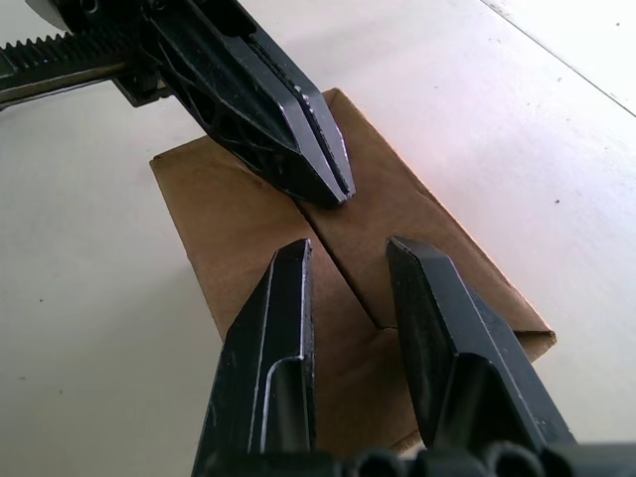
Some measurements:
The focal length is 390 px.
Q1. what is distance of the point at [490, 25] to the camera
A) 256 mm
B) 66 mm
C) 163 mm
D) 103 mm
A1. A

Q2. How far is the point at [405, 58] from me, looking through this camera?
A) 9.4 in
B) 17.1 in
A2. A

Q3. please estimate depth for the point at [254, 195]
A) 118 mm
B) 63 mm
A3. A

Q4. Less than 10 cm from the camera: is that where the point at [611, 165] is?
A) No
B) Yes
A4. A

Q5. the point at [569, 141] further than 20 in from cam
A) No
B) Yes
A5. A

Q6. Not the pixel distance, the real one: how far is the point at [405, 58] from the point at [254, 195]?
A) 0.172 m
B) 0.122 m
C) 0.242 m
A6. A

